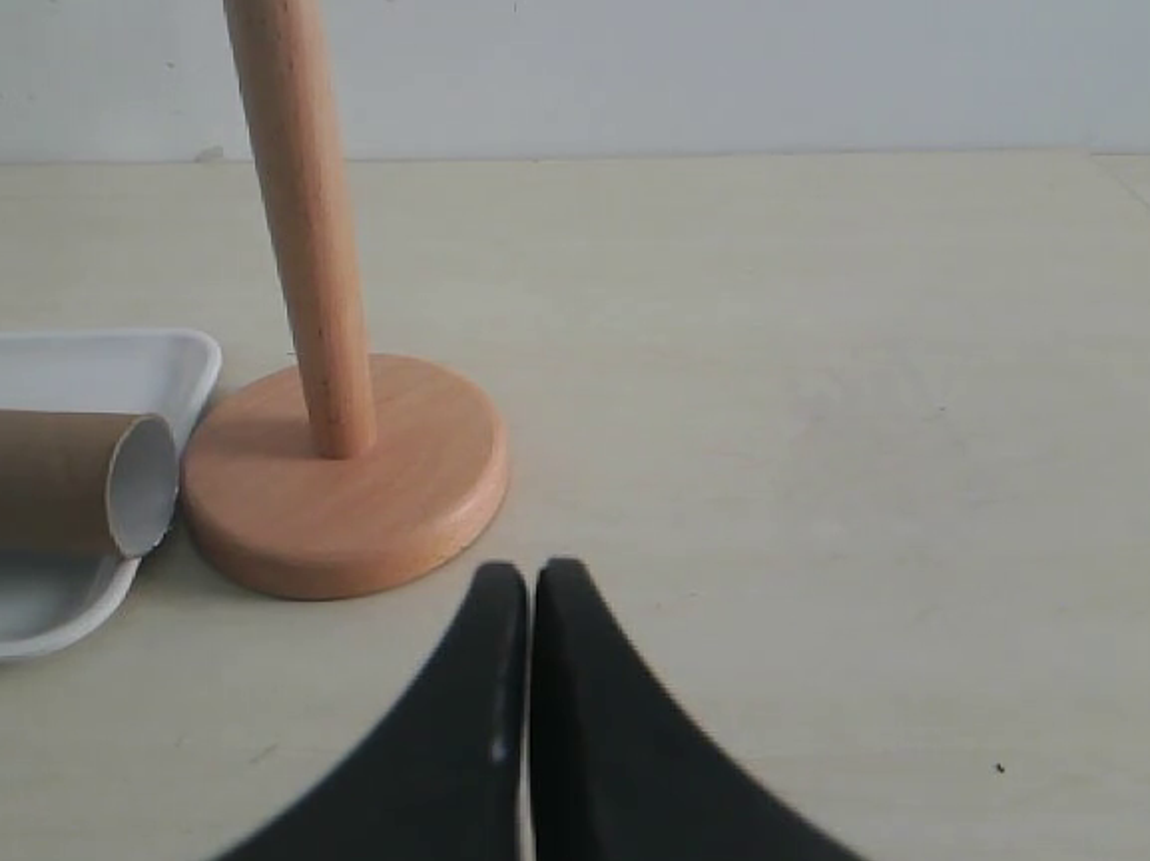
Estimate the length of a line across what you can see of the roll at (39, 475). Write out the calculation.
Physical size ≈ 4.7 cm
Endpoints: (37, 550), (42, 412)
Apparent size = √((42 - 37)² + (550 - 412)²) = 138 px
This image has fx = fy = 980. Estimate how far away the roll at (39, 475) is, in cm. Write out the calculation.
Distance from the camera = focal length · physical size / apparent size = 980 · 4.7 / 138 = 33.4 cm
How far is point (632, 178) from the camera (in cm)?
64.6
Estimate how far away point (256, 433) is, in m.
0.395
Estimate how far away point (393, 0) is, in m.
0.609
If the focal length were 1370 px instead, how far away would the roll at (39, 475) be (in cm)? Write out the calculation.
Distance from the camera = focal length · physical size / apparent size = 1370 · 4.7 / 138 = 46.7 cm
